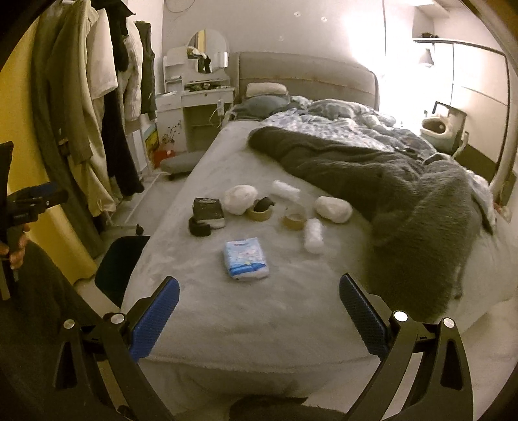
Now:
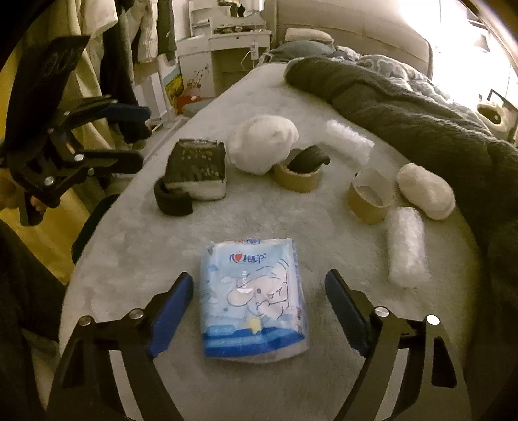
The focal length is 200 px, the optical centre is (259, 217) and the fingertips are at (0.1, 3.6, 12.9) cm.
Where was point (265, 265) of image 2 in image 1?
[248, 246]
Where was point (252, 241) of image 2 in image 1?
[241, 240]
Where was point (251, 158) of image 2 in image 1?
[236, 207]
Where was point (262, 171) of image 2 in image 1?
[241, 212]
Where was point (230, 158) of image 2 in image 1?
[225, 207]
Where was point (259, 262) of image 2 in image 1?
[246, 245]
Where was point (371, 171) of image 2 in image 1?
[296, 205]
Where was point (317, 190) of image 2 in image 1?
[269, 219]
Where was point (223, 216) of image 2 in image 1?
[225, 234]
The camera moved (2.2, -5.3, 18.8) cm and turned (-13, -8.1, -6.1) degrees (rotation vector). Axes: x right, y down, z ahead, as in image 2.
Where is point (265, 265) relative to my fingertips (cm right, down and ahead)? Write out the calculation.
Same point in image 1: (248, 246)
Lens distortion: small
Without the rotation = (248, 246) rotated by (13, 8.1, 6.1) degrees = (276, 201)
Parallax in y = 201 - 265 = -64 px
Pixels from centre = 201 - 217 = -16 px
Depth = (focal length * move down - pixels from centre * move ahead) / parallax = (200 * (-5.3) - (-16) * 18.8) / (-64) = (-1060 - (-300.8)) / (-64) = -759.2 / (-64) = 11.9 cm
Right of the camera = (x - centre x) * depth / focal length = (265 - 259) * 11.9 / 200 = 0.4 cm
Down from the camera = (y - centre y) * depth / focal length = (265 - 217) * 11.9 / 200 = 2.9 cm
From the fingertips = (right, down, depth) - fingertips = (0.4, 2.9, 11.9) - (0.1, 3.6, 12.9) = (0.3, -0.7, -1.0) cm
Between the fingers? yes
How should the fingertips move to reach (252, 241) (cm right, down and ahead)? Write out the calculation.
Same point in image 1: (241, 240)
Lens distortion: small
Without the rotation = (241, 240) rotated by (13, 8.1, 6.1) degrees = (269, 194)
Parallax in y = 194 - 241 = -47 px
Pixels from centre = 194 - 217 = -23 px
Depth = (focal length * move down - pixels from centre * move ahead) / parallax = (200 * (-5.3) - (-23) * 18.8) / (-47) = (-1060 - (-432.4)) / (-47) = -627.6 / (-47) = 13.4 cm
Right of the camera = (x - centre x) * depth / focal length = (252 - 259) * 13.4 / 200 = -0.5 cm
Down from the camera = (y - centre y) * depth / focal length = (241 - 217) * 13.4 / 200 = 1.6 cm
From the fingertips = (right, down, depth) - fingertips = (-0.5, 1.6, 13.4) - (0.1, 3.6, 12.9) = (-0.6, -2.0, 0.5) cm
Between the fingers? no
